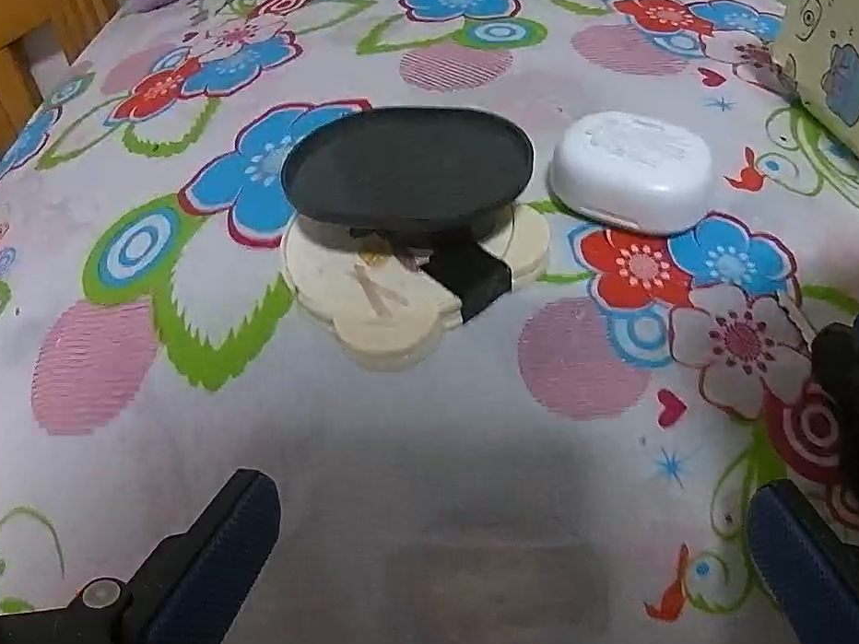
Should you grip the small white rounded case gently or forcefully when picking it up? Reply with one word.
Gently
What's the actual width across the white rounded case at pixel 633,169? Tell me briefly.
Best guess: 0.051 m.
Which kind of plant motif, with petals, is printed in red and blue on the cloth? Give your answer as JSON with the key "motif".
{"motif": "flowers"}
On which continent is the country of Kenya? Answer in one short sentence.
Kenya is in Africa.
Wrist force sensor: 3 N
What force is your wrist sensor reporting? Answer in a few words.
3 newtons
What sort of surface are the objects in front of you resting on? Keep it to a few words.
A colourful printed cloth
